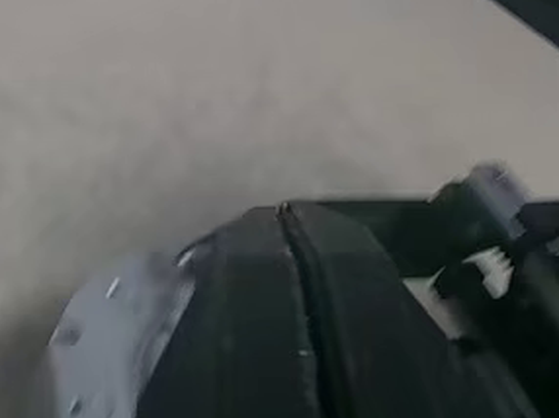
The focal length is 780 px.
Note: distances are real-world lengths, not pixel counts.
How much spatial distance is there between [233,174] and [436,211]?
0.367 feet

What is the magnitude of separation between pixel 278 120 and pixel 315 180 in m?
0.037

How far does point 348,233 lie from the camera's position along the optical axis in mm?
85

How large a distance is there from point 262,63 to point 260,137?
0.064m

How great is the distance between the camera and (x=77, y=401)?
0.505 feet

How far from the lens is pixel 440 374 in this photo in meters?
0.068

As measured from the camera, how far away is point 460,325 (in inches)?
7.67

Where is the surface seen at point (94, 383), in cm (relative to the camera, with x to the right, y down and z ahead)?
(-3.8, 3.6, 15.8)

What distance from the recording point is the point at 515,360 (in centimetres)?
18.0

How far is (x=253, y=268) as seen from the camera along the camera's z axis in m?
0.077

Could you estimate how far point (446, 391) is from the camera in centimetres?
6.7

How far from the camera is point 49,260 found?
215mm

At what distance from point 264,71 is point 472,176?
187mm

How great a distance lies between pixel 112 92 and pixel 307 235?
22.6cm

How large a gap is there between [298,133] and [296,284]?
0.876 feet

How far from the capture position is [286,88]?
0.363m

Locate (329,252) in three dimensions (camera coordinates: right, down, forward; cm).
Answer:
(0.5, 0.4, 8.0)

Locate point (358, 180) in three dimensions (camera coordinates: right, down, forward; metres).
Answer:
(0.034, -0.012, 0.335)
